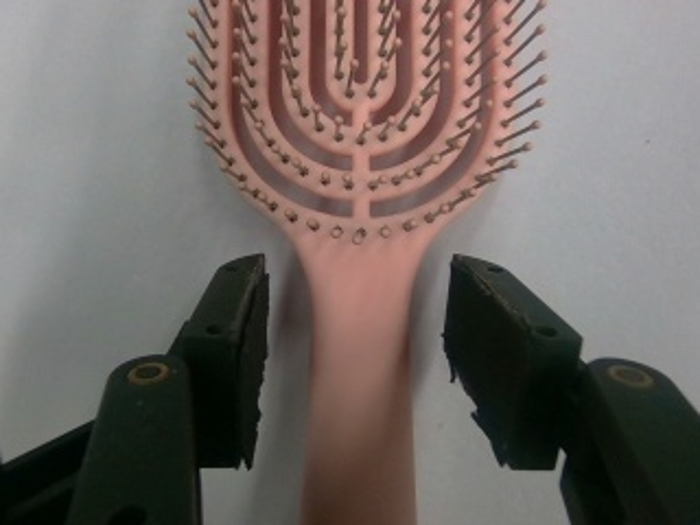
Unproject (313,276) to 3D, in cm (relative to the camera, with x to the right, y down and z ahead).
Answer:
(-0.7, 0.3, 9.4)

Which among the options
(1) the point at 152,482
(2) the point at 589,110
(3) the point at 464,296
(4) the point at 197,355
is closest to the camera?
(1) the point at 152,482

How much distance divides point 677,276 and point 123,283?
0.451 feet

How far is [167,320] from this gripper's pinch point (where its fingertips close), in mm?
51

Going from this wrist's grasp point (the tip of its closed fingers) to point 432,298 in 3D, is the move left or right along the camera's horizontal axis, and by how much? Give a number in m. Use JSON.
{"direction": "right", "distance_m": 0.018}

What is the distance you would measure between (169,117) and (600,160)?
106 mm

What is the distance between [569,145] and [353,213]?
2.31 inches

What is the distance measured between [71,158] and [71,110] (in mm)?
12

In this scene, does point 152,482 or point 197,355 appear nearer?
point 152,482

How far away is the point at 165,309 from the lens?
0.119 m

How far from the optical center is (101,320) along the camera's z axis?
11.9 cm

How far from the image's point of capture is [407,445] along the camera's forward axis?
8.5 cm

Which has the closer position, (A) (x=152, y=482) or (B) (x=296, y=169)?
(A) (x=152, y=482)

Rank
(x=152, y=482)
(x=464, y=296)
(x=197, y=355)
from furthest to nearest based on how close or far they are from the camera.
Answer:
(x=464, y=296)
(x=197, y=355)
(x=152, y=482)

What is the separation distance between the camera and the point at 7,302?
0.387 ft

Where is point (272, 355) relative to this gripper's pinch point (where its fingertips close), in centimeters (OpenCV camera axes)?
(-2.2, 1.7, 0.8)

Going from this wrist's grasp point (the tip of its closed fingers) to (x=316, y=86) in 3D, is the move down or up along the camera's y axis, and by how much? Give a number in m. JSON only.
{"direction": "up", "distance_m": 0.045}

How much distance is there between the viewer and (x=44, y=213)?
0.117 metres

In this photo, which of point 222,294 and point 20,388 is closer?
point 222,294

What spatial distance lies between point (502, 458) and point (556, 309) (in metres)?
0.056

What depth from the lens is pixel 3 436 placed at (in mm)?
120

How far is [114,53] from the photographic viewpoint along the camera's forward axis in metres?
0.115

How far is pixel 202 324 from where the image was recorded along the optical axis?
71 millimetres

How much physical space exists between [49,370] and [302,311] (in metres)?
0.070

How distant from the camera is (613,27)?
0.383 feet

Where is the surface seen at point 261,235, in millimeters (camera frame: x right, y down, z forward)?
(-23, -7, 118)

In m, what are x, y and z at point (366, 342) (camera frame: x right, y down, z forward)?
(0.003, 0.014, 0.085)
